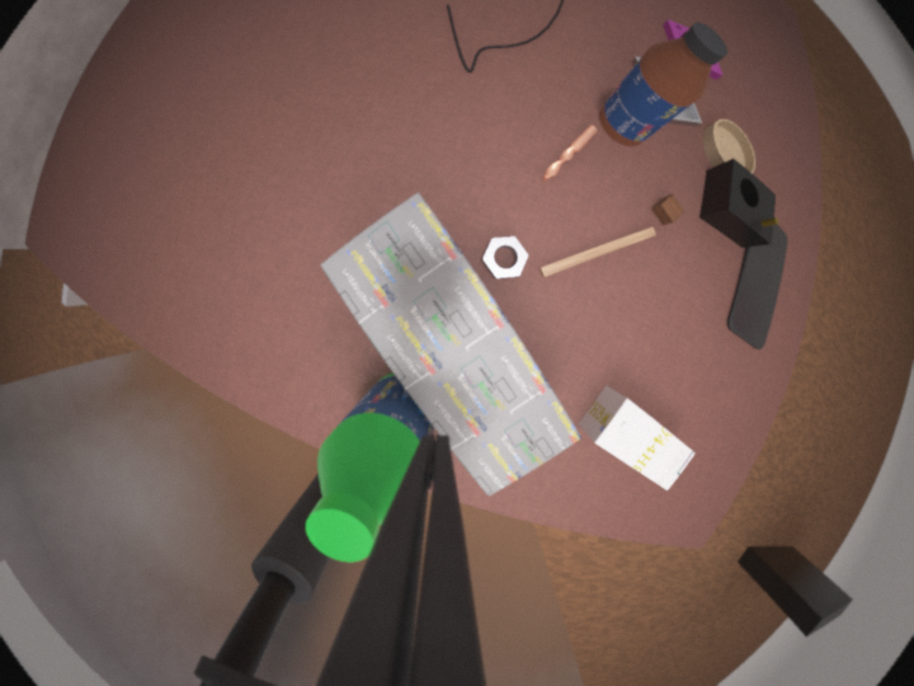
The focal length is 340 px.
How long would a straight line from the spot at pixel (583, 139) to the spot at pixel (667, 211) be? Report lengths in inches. 4.0
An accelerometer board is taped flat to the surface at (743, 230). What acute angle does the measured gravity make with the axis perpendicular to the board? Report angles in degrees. 89
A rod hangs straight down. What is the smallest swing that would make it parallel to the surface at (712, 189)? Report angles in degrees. 0
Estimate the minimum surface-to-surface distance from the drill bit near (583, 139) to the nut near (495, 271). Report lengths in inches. 2.5
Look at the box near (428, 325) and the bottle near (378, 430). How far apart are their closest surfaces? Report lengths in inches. 0.2
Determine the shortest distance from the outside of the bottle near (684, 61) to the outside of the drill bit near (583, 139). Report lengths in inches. 0.5
